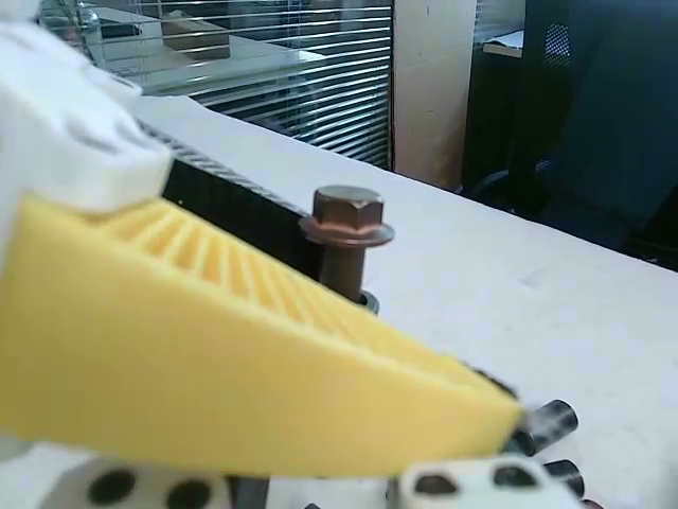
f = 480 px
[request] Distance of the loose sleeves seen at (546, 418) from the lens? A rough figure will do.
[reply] approx. 10 inches
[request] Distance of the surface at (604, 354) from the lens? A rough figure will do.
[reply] approx. 12 inches
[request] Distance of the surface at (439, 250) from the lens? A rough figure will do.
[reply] approx. 16 inches
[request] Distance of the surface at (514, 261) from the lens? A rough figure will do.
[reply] approx. 16 inches
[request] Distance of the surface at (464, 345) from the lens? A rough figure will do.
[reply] approx. 12 inches
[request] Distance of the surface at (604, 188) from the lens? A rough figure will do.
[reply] approx. 23 inches
